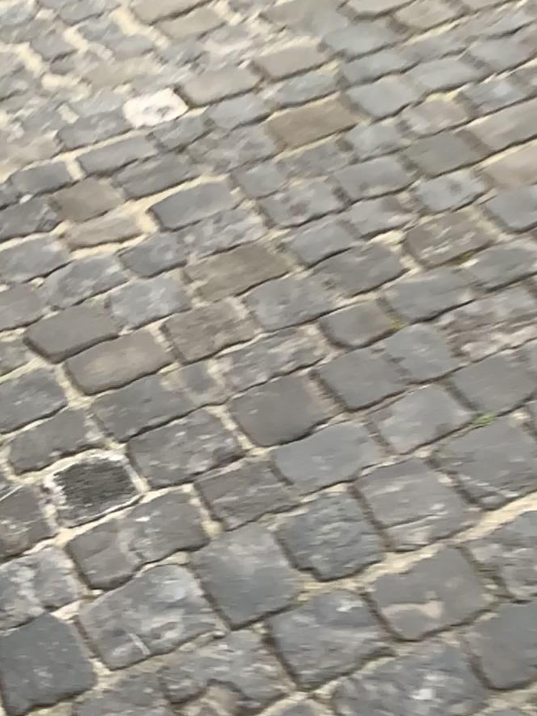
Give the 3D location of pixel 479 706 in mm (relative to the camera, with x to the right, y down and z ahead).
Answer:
(253, 420, 1569)

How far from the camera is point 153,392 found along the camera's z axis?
207cm

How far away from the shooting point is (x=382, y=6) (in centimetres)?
308

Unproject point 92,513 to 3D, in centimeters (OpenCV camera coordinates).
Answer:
(-26, 23, 188)

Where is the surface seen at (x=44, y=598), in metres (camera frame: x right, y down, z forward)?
(-0.31, 0.33, 1.76)

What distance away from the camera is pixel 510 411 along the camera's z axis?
196cm

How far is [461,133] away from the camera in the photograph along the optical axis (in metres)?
2.57

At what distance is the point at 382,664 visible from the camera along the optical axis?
5.34 ft

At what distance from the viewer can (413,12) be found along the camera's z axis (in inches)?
119

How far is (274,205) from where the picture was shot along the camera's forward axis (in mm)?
2445

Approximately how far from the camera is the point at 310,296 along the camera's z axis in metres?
2.22

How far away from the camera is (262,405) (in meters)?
2.03
